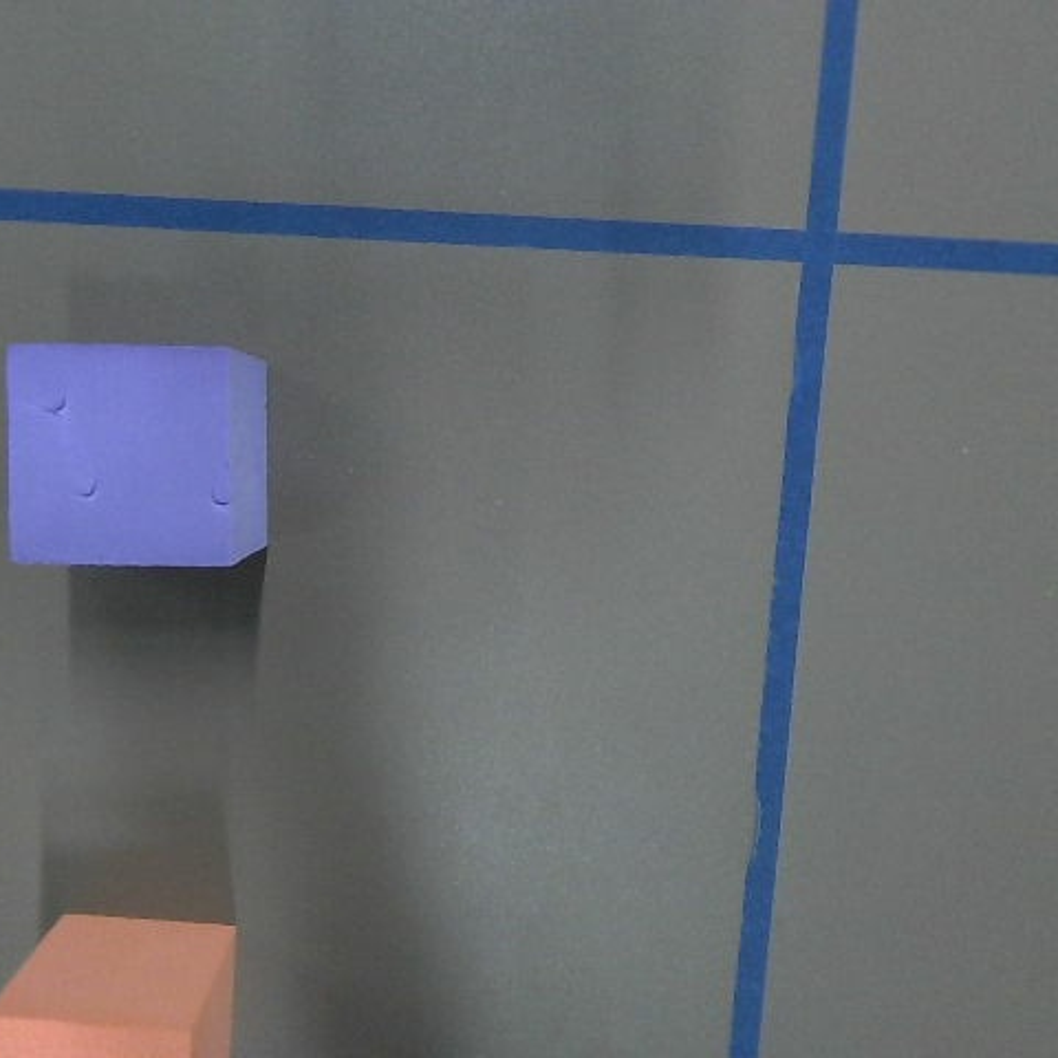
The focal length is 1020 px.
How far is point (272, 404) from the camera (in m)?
0.336
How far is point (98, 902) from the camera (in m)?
0.353
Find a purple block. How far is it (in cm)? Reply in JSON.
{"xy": [137, 441], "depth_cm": 27.7}
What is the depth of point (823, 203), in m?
0.326
